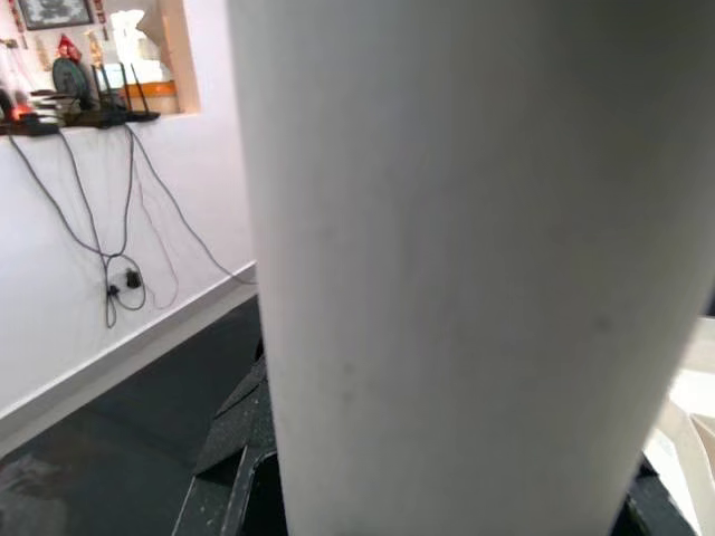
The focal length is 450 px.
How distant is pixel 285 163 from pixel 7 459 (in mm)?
458

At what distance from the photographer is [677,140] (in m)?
0.042

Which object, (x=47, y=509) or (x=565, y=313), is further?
(x=47, y=509)

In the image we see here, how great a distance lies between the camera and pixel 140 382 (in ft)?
1.438

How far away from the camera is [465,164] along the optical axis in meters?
0.043

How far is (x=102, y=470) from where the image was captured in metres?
0.344

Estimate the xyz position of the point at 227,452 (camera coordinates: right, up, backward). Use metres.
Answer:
(-0.020, -0.029, -0.067)

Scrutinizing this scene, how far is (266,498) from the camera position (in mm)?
65

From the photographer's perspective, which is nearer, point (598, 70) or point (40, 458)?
point (598, 70)

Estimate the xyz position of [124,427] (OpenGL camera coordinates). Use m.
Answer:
(-0.203, -0.144, -0.384)

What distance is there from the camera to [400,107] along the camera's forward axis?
4.3 centimetres

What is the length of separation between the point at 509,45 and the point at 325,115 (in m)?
0.018

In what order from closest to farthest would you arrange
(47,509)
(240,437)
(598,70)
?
1. (598,70)
2. (240,437)
3. (47,509)

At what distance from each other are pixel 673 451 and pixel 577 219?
34.4 cm

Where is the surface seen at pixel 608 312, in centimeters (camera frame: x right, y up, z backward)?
(2.7, -0.5, -4.8)

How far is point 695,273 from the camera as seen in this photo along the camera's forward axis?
0.048 metres

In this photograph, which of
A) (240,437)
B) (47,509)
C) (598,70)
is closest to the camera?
(598,70)

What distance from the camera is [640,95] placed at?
4.1cm

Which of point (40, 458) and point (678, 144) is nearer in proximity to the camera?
point (678, 144)

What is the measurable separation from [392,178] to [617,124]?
0.021 meters

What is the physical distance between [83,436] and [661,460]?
0.444 meters

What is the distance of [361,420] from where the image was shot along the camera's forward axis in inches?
2.18
